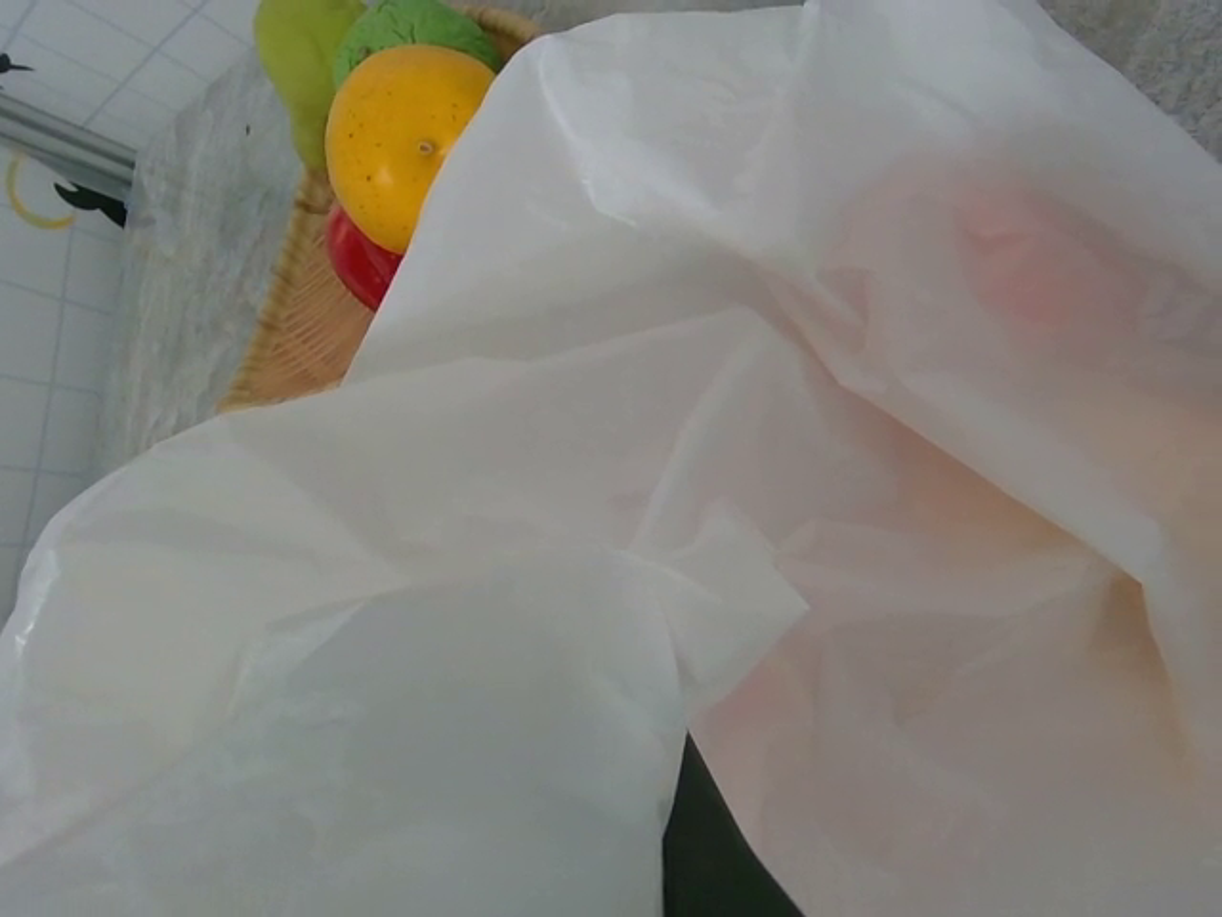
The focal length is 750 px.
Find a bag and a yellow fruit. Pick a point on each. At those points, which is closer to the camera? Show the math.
Bag: pixel (778, 425), depth ≈ 20.8 cm
Yellow fruit: pixel (401, 109), depth ≈ 25.5 cm
Depths: 20.8 < 25.5
Answer: bag
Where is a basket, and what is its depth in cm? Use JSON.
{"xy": [312, 325], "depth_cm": 38.9}
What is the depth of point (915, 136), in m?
0.192
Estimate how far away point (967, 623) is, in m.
0.192
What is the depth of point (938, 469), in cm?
20.3
